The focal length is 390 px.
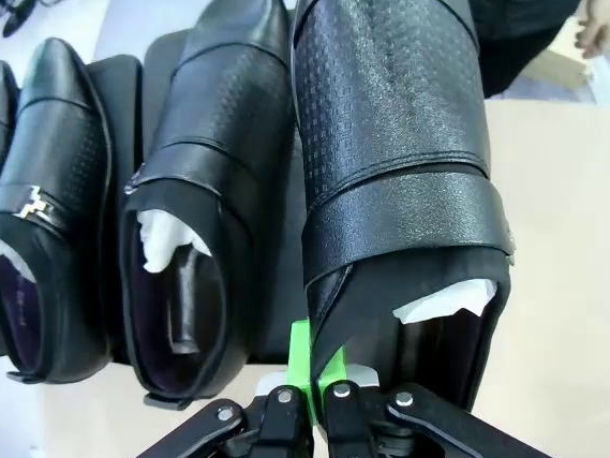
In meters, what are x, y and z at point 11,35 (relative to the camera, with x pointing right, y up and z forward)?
(-2.005, 1.319, 1.861)

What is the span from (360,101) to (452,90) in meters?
0.03

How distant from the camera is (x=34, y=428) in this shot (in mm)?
1346

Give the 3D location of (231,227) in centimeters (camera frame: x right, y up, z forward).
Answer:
(-3.6, 0.1, 18.6)

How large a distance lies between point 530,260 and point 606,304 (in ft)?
0.32

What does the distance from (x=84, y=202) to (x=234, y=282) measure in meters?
0.14

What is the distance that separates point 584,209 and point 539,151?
7.2cm

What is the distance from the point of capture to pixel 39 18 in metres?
1.81

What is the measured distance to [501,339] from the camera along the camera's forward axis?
0.984 feet

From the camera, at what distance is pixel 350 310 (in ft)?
0.35

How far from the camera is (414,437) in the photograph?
8.8 cm

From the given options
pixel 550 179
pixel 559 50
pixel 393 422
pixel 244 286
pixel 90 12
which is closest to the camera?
pixel 393 422

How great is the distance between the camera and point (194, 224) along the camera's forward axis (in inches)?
6.77

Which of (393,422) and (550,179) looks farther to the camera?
(550,179)

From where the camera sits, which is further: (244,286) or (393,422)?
(244,286)

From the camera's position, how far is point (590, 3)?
0.41 meters

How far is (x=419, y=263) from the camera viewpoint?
0.10m

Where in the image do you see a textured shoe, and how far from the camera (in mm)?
(398, 156), 105 mm
